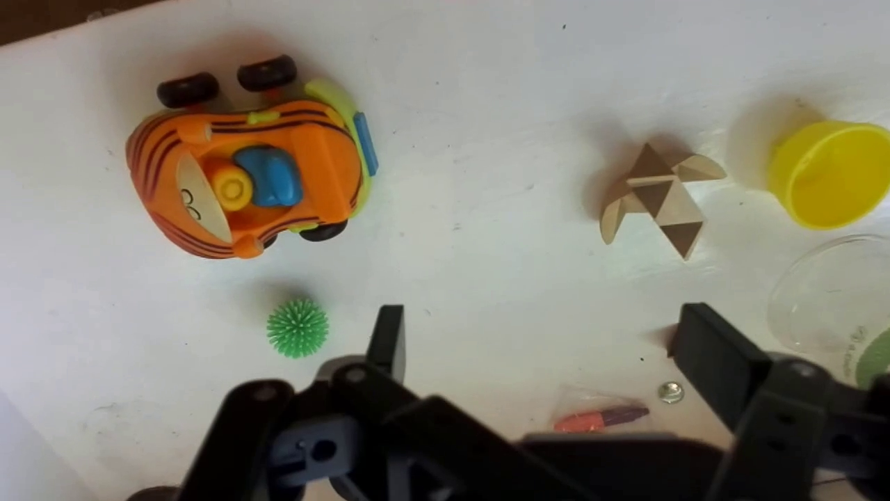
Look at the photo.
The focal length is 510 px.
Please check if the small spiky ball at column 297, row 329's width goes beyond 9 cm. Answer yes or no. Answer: No.
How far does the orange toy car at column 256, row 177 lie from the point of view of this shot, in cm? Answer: 25.3
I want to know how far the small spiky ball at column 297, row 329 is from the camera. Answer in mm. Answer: 323
